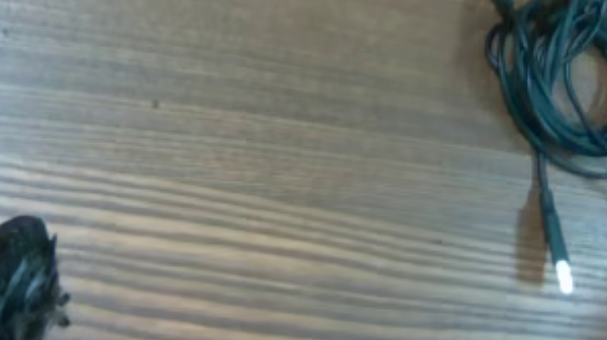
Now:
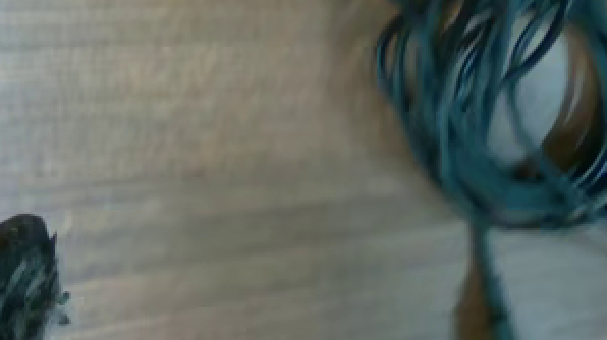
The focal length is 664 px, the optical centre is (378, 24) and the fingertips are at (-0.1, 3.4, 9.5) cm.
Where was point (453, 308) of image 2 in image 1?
[520, 207]
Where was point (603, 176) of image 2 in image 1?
out of view
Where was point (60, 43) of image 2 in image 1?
out of view
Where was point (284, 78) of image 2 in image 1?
[434, 40]
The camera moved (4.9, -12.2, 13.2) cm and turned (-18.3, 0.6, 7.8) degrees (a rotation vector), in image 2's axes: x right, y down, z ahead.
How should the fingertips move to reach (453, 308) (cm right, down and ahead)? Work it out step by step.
Match in image 1: (520, 207)
Lens distortion: small
With the camera's turn undone = (520, 207) rotated by (18.3, -0.6, -7.8) degrees = (517, -29)
Parallax in y = -29 - 308 = -337 px
Pixels from centre = -29 - 24 = -53 px
Depth = (focal length × move down - pixels from centre × move ahead) / parallax = (664 × (-12.2) - (-53) × 13.2) / (-337) = (-8100.8 - (-699.6)) / (-337) = -7401.2 / (-337) = 22.0 cm
Right of the camera = (x - centre x) × depth / focal length = (453 - 378) × 22.0 / 664 = 2.5 cm
Down from the camera = (y - centre y) × depth / focal length = (308 - 24) × 22.0 / 664 = 9.4 cm
Offset = (right, down, depth) - fingertips = (2.5, 9.4, 22.0) - (-0.1, 3.4, 9.5) = (2.6, 6.0, 12.5) cm
Between the fingers? no
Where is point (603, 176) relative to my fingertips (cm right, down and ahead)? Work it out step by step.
Match in image 1: out of view, so can't triangulate
Depth ≈ 23.3 cm
Right of the camera = (x - centre x) × depth / focal length = (603 - 378) × 23.3 / 664 = 7.9 cm
Down from the camera = (y - centre y) × depth / focal length = (176 - 24) × 23.3 / 664 = 5.3 cm
Offset = (right, down, depth) - fingertips = (7.9, 5.3, 23.3) - (-0.1, 3.4, 9.5) = (8.0, 1.9, 13.8) cm
Between the fingers? no
